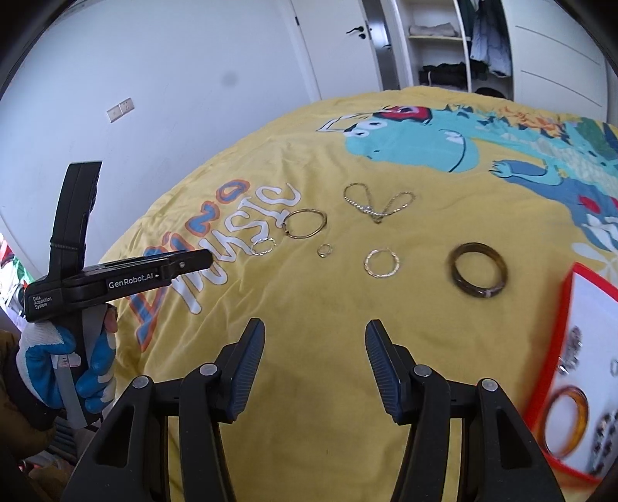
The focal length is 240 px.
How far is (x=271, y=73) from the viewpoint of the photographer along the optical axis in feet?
5.12

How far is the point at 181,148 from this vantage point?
1.25 m

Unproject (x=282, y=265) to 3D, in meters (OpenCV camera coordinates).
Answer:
(-0.041, 0.002, 0.306)

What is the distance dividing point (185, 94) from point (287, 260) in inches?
62.56

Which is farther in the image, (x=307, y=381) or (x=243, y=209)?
(x=243, y=209)

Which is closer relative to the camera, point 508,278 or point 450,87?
point 508,278

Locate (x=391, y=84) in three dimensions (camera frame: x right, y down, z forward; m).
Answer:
(0.603, -1.411, 1.417)

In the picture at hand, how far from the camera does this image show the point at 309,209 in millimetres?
374

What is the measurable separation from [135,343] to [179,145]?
144.8 centimetres

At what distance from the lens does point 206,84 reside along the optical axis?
3.886ft

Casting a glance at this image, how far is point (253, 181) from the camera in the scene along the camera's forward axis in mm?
487

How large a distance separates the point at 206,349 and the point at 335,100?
1.16 m

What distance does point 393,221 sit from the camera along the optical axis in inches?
12.05

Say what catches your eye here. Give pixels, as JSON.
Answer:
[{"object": "red-rimmed tray", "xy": [592, 334]}, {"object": "amber bangle", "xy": [566, 421]}, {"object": "blue-and-white glove", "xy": [91, 371]}]

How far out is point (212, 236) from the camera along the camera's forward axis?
14.88 inches

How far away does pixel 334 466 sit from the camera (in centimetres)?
13.8

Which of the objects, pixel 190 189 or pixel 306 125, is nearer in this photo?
pixel 190 189

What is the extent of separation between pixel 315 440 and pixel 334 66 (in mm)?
2300
